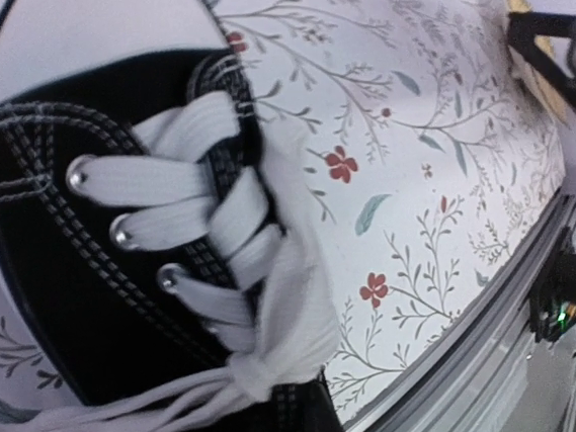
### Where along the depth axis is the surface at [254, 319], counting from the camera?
The z-distance from the camera to the surface at [254, 319] is 0.079 meters.

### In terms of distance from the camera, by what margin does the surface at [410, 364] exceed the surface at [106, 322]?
Along the optical axis, the surface at [410, 364] is offset behind the surface at [106, 322] by 0.104 meters.

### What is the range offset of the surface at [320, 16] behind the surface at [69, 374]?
Seen from the camera, the surface at [320, 16] lies further off than the surface at [69, 374] by about 0.087 meters.

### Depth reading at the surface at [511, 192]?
Judging by eye, the surface at [511, 192] is 0.270 meters from the camera.

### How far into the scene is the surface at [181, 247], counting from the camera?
The camera's distance to the surface at [181, 247] comes out to 0.078 meters.

